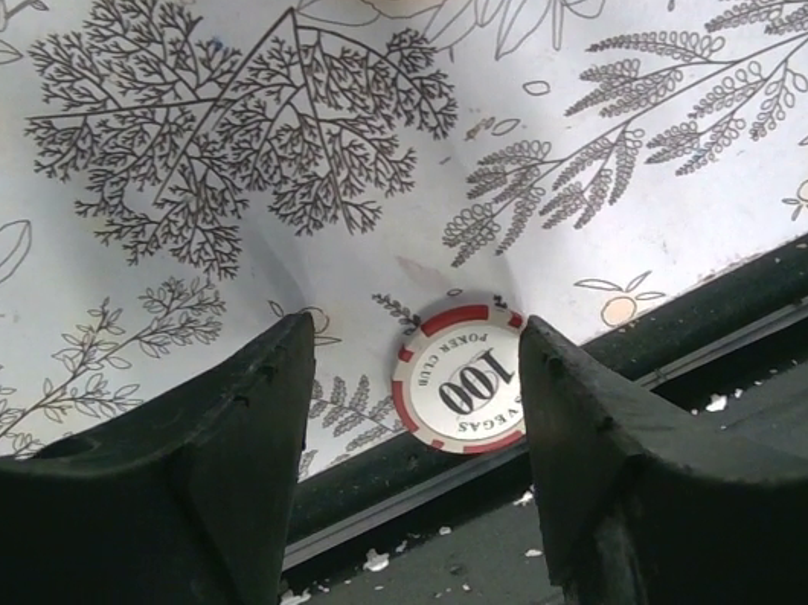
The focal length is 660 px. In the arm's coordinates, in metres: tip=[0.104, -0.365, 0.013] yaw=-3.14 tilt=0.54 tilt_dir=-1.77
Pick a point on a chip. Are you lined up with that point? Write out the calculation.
Chip: pixel (456, 384)
Where the gripper would land: (408, 318)
Error right in the picture ~ 0.012 m
Error up in the picture ~ -0.017 m
Picture right, in the arm's axes = (cos(yaw), sin(yaw)) = (cos(-3.14), sin(-3.14)) = (-1.000, -0.002)
Picture up, in the arm's axes = (-sin(yaw), cos(yaw)) = (0.002, -1.000)
Move = error right * picture right + error up * picture up = 0.012 * (-1.000, -0.002) + (-0.017) * (0.002, -1.000) = (-0.012, 0.017) m
Target = tip + move = (0.104, -0.365) + (-0.012, 0.017) = (0.092, -0.348) m
Length of the move = sqrt((-0.012)**2 + 0.017**2) = 0.021 m
Lined up (within 0.02 m)? 0.021 >= 0.02, so no
